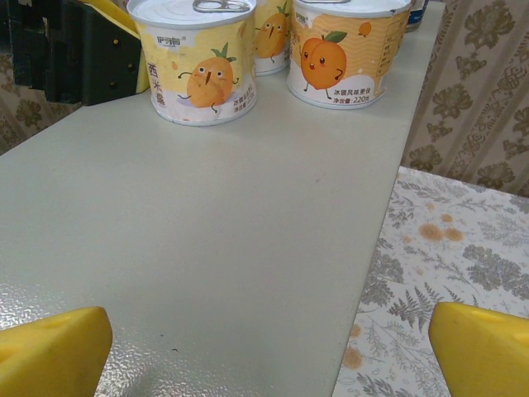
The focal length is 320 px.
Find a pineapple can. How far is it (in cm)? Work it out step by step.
Pixel: (196, 62)
Endpoints: (147, 63), (253, 62)
Apparent size = √((253 − 147)² + (63 − 62)²) = 106 px
Actual size ≈ 6.4 cm
Distance from the camera = focal length × actual size ÷ apparent size = 320 × 6.4 ÷ 106 = 19.3 cm
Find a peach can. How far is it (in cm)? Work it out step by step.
Pixel: (347, 50)
Endpoints: (289, 54), (396, 54)
Apparent size = 396 − 289 = 107 px
Actual size ≈ 7.0 cm
Distance from the camera = focal length × actual size ÷ apparent size = 320 × 7.0 ÷ 107 = 20.9 cm
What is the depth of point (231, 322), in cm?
12.0
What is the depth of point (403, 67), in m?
0.268
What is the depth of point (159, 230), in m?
0.149
